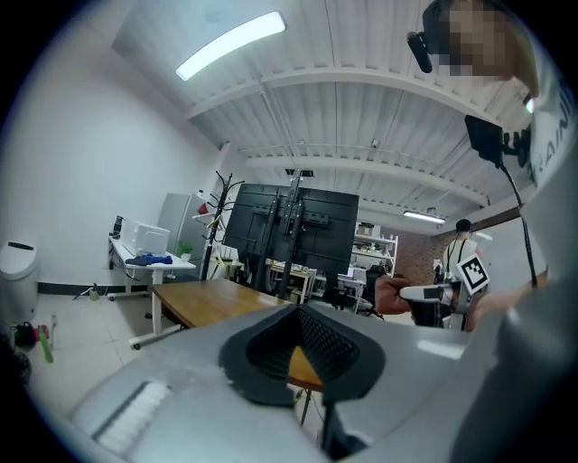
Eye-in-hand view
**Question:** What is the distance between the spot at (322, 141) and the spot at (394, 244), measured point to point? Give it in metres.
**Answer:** I get 3.101 metres.

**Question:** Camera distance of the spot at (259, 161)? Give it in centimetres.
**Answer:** Somewhere near 265.2 centimetres.

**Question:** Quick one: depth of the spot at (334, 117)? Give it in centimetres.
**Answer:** Approximately 143.8 centimetres.

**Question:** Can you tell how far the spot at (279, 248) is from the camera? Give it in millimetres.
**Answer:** Somewhere near 1099 millimetres.

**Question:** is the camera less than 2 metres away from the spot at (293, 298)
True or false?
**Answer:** False

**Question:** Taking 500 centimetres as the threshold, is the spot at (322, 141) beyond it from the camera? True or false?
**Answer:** False

